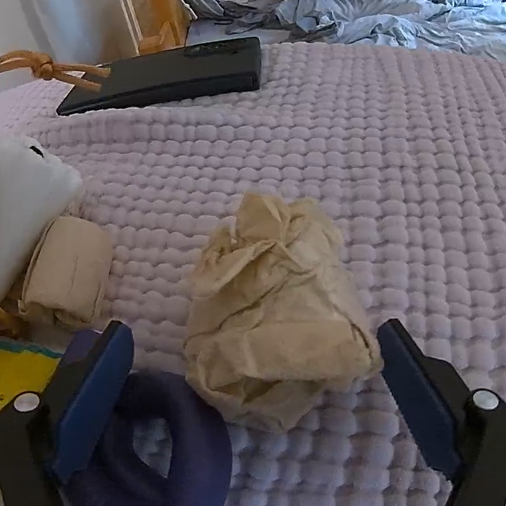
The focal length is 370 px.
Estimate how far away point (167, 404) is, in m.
0.106
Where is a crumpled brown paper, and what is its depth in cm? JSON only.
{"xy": [275, 310], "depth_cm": 9.7}
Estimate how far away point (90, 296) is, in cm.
13.6
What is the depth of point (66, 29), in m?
1.259
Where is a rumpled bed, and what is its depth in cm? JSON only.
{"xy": [400, 7], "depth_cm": 120.0}
